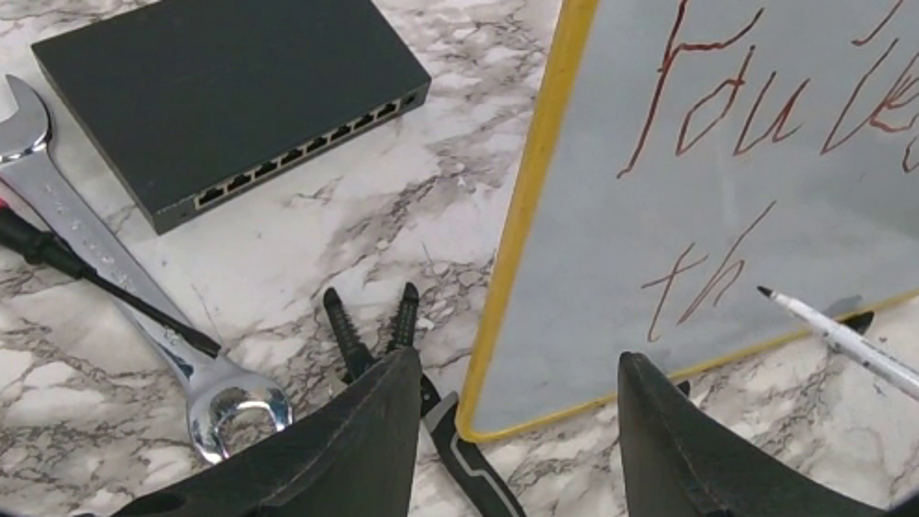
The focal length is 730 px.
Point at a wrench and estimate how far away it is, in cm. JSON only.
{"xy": [10, 147], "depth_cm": 32.8}
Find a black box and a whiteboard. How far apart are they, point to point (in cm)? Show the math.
Black box: pixel (207, 90), depth ≈ 35.2 cm
Whiteboard: pixel (839, 43), depth ≈ 21.1 cm
Offset across the image ≈ 25.2 cm
Depth offset = 35.2 − 21.1 = 14.1 cm
Total distance = √(offset across the image² + depth offset²) = √(25.2² + 14.1²) = 28.9 cm
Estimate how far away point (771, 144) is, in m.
0.240
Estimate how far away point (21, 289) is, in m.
0.315
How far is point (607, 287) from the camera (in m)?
0.271
